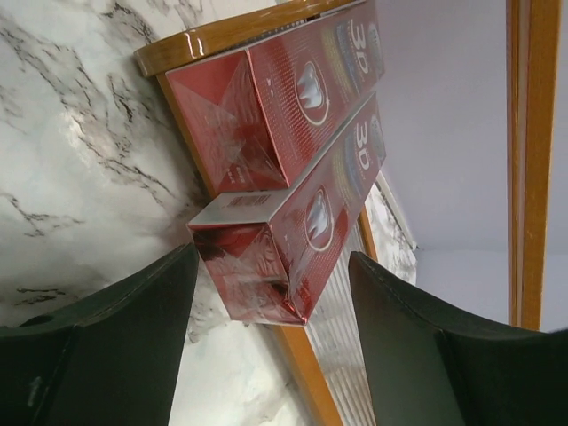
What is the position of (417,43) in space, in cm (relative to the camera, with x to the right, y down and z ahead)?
(13.7, -18.1, 36.0)

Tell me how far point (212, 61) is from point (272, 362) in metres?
0.203

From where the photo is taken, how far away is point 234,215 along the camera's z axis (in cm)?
13.9

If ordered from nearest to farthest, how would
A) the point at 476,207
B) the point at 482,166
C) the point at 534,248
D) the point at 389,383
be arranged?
the point at 389,383 < the point at 534,248 < the point at 482,166 < the point at 476,207

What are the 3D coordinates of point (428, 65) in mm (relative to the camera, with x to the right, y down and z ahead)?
(154, -165, 374)

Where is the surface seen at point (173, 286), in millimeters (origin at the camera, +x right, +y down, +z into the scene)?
(-38, 23, 117)

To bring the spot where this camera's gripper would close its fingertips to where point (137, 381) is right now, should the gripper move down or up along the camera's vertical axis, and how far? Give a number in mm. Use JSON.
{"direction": "down", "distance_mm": 23}

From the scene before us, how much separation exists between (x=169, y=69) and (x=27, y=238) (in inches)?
3.26

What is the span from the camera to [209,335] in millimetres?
196

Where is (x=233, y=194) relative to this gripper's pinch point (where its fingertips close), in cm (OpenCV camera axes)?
(-1.7, -2.9, 0.8)

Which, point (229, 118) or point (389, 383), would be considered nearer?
point (389, 383)

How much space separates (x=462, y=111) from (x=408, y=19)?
128mm

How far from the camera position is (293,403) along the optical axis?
0.896 ft

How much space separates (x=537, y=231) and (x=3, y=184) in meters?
0.210

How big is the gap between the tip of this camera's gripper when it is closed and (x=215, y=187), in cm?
4.4

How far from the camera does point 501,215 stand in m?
0.573

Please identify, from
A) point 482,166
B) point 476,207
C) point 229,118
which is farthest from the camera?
point 476,207

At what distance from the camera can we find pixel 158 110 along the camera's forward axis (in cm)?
16.8

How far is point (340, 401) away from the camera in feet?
1.155

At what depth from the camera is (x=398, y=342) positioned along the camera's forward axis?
8.5cm

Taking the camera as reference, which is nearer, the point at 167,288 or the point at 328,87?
the point at 167,288

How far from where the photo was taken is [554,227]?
0.536 m

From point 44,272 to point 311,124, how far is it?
125 millimetres

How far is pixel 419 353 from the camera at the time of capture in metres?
0.073

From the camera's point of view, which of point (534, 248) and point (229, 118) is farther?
point (534, 248)

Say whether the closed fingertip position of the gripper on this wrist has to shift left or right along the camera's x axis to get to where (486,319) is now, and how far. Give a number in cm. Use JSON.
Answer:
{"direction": "right", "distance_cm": 5.2}

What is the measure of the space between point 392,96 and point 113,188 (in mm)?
359
